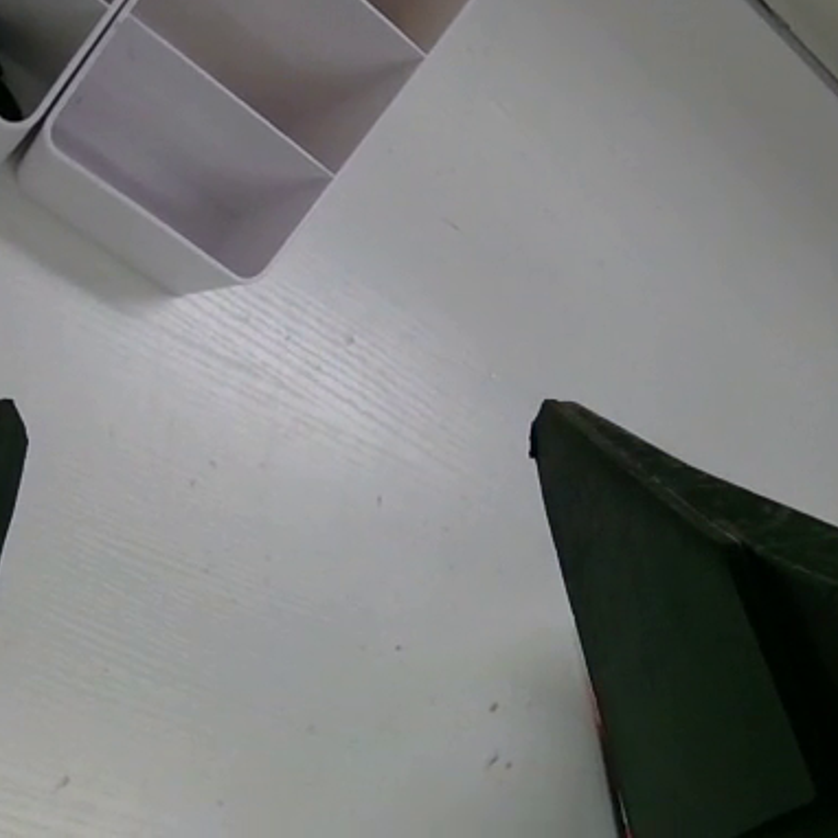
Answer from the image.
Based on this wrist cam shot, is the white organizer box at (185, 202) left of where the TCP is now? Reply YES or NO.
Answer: YES
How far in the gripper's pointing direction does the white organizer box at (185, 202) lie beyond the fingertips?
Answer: about 7.8in
